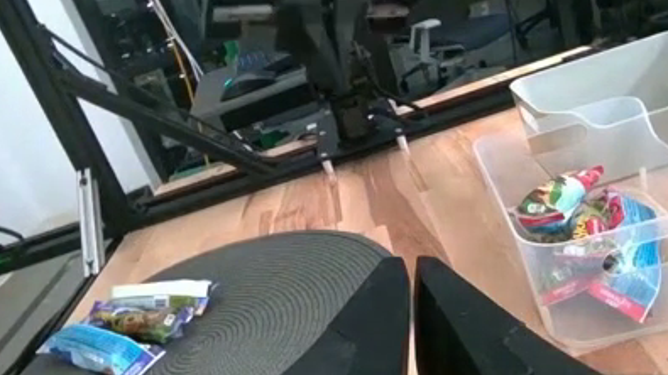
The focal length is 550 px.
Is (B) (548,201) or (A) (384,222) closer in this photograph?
(B) (548,201)

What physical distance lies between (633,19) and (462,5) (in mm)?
2827

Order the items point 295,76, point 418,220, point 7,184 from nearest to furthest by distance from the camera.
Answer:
point 418,220
point 295,76
point 7,184

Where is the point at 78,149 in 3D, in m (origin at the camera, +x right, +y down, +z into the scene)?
(-0.343, -0.051, 0.749)

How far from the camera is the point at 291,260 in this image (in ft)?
1.813

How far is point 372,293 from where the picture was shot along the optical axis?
0.283ft

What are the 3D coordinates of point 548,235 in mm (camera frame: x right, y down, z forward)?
(146, 33, 367)

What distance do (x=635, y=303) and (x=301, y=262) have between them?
0.309 m

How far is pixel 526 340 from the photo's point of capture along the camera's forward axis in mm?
69

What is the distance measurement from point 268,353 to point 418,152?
377 mm

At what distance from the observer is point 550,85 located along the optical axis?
1.881 ft

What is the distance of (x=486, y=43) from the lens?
342.0 centimetres

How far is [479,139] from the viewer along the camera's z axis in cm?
68.0

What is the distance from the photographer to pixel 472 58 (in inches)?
135.25

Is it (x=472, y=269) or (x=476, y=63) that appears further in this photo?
(x=476, y=63)

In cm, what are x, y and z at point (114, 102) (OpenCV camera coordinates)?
(-29.2, -11.4, 73.8)

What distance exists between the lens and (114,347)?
0.470m

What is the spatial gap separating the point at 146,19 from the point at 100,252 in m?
3.268

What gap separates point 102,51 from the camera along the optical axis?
366.0 centimetres

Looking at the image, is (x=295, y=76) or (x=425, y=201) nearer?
(x=425, y=201)

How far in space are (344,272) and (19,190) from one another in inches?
127.55

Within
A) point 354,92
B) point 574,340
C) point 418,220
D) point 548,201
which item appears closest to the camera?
point 574,340

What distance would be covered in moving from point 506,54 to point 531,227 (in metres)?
3.339
